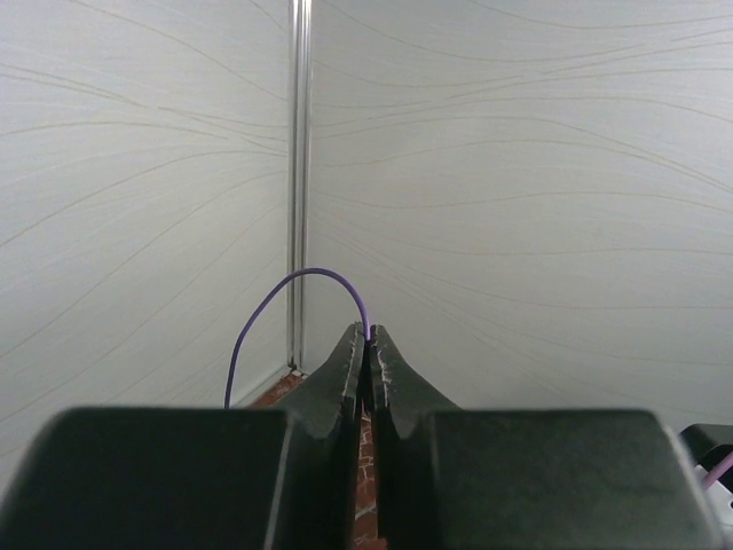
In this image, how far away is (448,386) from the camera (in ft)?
3.049

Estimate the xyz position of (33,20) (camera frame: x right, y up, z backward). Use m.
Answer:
(-0.339, 0.260, -0.451)

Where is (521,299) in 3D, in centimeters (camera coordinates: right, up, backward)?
(26.8, -4.0, -78.0)

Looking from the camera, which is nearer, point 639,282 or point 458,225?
point 639,282

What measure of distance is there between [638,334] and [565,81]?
1.321 ft

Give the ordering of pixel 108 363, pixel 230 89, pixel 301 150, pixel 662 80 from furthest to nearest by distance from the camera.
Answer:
pixel 301 150, pixel 230 89, pixel 108 363, pixel 662 80

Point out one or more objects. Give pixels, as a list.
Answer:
- wires (315,270)

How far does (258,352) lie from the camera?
988 mm

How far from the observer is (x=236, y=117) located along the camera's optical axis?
734mm

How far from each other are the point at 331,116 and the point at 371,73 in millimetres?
112

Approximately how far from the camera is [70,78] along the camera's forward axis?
49.5 centimetres

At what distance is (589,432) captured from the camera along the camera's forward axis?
0.033m

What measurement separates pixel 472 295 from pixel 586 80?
0.387 m

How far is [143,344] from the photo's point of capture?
0.696 m

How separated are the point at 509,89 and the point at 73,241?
63.8 centimetres

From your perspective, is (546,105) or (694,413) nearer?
(546,105)

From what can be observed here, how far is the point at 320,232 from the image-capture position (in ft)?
3.121

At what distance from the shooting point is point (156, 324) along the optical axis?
70.8 cm
